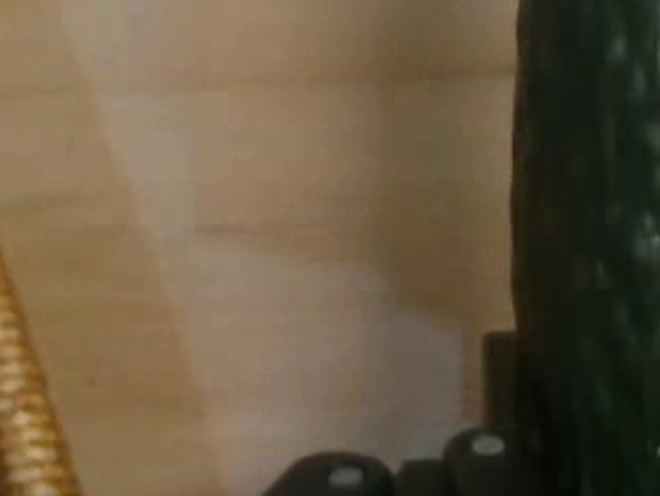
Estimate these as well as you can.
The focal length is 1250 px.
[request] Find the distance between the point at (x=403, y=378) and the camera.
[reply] roughly 10.1 inches
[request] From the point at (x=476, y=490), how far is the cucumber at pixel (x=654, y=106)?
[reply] roughly 2.0 inches
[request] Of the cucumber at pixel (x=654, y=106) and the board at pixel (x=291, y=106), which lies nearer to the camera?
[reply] the cucumber
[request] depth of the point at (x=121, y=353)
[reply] roughly 10.2 inches
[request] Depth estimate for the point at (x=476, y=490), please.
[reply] roughly 4.9 inches
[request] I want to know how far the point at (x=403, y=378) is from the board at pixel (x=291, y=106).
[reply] roughly 2.5 inches
